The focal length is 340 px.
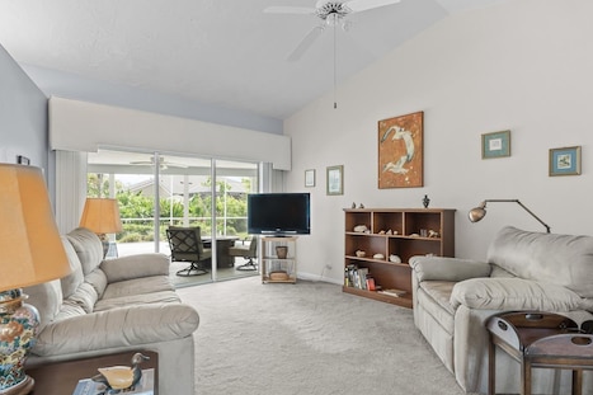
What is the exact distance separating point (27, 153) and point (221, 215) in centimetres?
276

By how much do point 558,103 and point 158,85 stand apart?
4480mm

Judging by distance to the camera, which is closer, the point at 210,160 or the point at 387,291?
the point at 387,291

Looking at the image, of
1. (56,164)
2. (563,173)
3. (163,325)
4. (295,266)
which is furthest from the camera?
(295,266)

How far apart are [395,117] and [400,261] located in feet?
6.09

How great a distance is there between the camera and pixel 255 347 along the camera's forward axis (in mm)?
2806

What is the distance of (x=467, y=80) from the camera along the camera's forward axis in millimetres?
3929

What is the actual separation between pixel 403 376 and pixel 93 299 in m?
2.21

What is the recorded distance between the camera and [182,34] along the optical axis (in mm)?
3613

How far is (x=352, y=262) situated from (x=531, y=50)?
10.2 ft

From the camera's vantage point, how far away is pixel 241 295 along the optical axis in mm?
4452

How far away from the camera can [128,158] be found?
4.49 metres

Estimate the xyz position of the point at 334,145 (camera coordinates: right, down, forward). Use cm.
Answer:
(57, -79, 533)

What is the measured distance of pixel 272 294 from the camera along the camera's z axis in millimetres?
4552

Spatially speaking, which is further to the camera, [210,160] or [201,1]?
[210,160]

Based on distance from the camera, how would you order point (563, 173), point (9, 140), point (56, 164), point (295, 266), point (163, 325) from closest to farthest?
point (163, 325) → point (9, 140) → point (563, 173) → point (56, 164) → point (295, 266)

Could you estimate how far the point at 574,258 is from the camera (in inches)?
83.4

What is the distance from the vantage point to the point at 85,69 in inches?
155

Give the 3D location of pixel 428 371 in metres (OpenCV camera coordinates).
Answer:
(0.93, 1.24, 2.42)

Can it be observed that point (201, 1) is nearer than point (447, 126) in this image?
Yes

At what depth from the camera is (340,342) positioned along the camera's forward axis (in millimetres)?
2933

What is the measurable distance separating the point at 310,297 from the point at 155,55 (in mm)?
3452

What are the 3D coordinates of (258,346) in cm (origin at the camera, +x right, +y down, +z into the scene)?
(-33, 126, 283)
